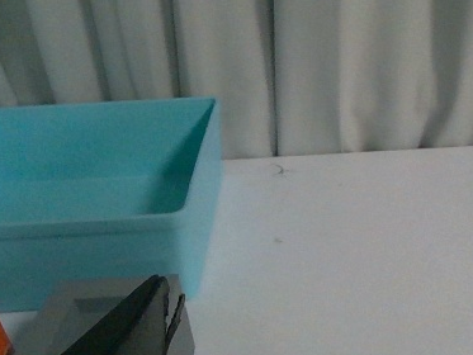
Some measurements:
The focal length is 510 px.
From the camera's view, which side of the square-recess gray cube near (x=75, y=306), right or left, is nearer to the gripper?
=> Right.
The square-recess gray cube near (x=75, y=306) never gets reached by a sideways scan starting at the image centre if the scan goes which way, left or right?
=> Right.
